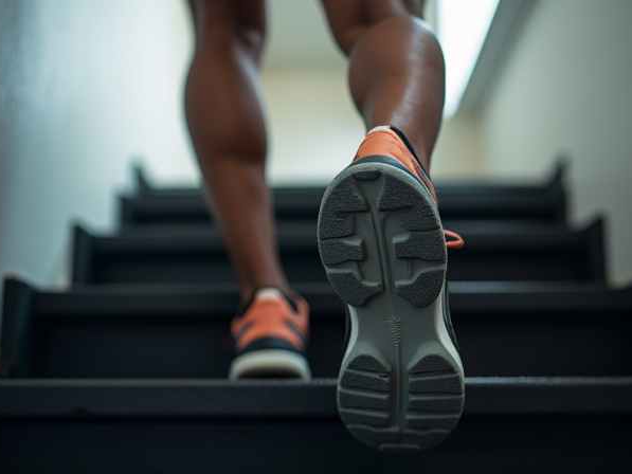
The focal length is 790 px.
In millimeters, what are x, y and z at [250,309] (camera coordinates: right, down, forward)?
(-89, 99, 1071)

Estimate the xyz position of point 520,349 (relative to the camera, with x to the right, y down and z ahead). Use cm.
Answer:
(30, 17, 117)

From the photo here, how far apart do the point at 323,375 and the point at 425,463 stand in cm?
31

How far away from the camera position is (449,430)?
75 centimetres

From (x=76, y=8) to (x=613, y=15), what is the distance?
1.16 metres

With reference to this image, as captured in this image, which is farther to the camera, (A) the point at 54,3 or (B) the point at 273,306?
(A) the point at 54,3

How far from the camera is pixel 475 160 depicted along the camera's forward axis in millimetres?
3870

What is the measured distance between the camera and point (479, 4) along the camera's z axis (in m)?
3.08

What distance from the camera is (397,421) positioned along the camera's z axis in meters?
0.76

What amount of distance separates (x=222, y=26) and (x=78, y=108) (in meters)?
0.59

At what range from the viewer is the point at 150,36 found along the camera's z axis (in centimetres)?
263

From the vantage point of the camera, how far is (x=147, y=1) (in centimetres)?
256

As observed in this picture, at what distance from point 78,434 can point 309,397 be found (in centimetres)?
28

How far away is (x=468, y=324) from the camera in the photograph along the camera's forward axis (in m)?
1.18

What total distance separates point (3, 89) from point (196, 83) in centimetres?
31

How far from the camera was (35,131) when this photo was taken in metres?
1.36

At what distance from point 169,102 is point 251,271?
2090 mm

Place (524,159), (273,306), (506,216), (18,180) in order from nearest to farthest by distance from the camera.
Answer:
(273,306) → (18,180) → (506,216) → (524,159)

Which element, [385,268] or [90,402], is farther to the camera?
[90,402]

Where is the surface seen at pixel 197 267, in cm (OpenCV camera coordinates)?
(-24, 6, 157)

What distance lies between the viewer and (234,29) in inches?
47.0

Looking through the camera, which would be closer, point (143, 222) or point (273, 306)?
point (273, 306)

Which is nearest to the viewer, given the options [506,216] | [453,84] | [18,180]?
[18,180]
